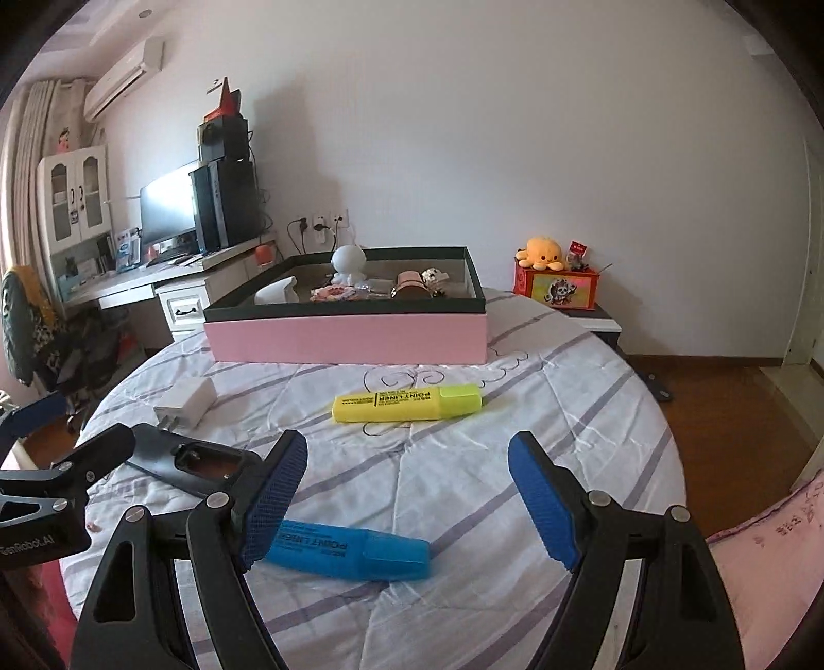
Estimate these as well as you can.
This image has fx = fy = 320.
Approaching the monitor to sweep it over to the plush octopus: come at it from the right or left, in camera terms?
1) left
2) right

1)

If the plush octopus were pushed sideways until it fit snugly against the monitor, which way would it travel in the photo, right or left?
1) right
2) left

2)

